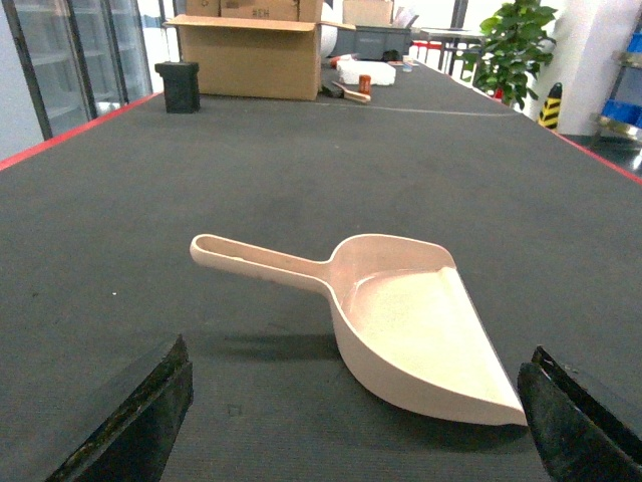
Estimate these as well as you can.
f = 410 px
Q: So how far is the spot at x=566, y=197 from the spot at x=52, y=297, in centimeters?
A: Roughly 81.5 centimeters.
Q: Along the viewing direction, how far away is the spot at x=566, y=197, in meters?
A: Roughly 0.747 meters.
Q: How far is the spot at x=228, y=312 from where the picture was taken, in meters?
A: Roughly 0.424 meters.
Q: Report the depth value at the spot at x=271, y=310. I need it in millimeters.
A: Roughly 427 millimeters.
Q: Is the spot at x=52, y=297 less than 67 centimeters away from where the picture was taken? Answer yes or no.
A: Yes.
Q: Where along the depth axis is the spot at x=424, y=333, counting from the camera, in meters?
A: Roughly 0.400 meters.
